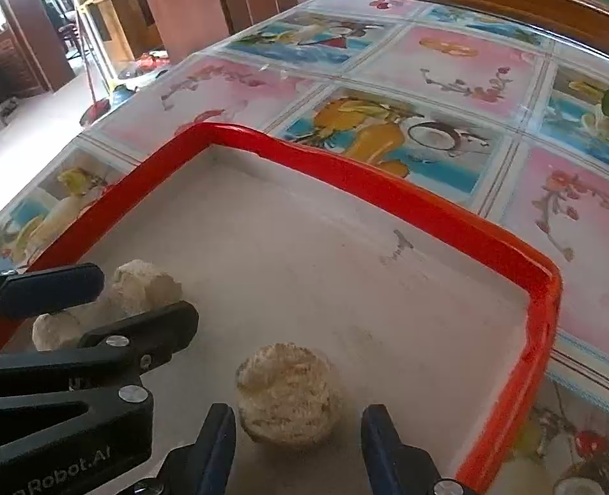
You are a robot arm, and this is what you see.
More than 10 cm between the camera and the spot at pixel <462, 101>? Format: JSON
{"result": true}

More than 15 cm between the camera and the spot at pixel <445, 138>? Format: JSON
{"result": true}

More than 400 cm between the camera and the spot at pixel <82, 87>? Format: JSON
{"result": false}

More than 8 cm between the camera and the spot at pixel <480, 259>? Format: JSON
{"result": true}

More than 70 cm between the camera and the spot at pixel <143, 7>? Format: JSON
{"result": true}

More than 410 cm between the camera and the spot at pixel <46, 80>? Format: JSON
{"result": false}

